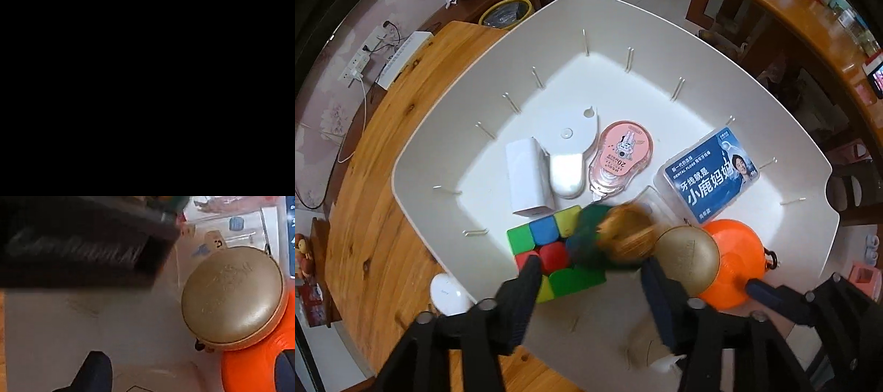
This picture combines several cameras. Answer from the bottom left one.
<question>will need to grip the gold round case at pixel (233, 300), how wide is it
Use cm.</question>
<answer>The gold round case at pixel (233, 300) is approximately 4.9 centimeters in width.</answer>
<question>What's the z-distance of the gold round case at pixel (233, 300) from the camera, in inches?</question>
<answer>Measured from the camera, the gold round case at pixel (233, 300) is 5.7 inches away.</answer>
